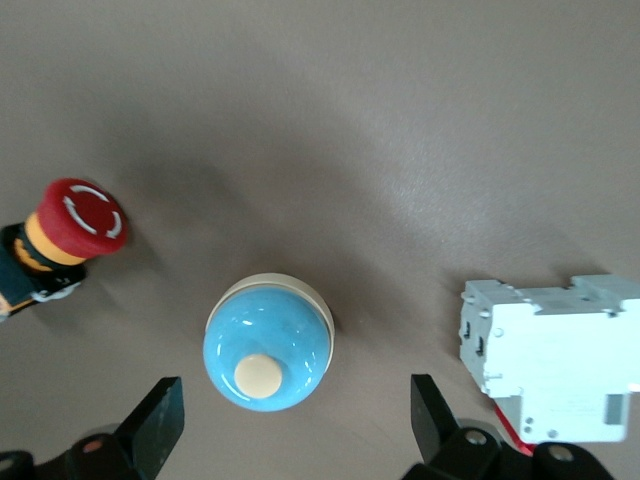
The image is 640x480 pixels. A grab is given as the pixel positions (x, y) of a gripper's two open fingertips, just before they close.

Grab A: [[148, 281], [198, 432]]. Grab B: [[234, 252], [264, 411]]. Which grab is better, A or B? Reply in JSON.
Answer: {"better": "B", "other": "misses"}

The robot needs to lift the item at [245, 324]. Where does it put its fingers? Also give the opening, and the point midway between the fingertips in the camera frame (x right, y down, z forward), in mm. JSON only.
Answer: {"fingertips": [[189, 301], [354, 360]], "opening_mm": 84, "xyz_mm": [-24, 43, 186]}

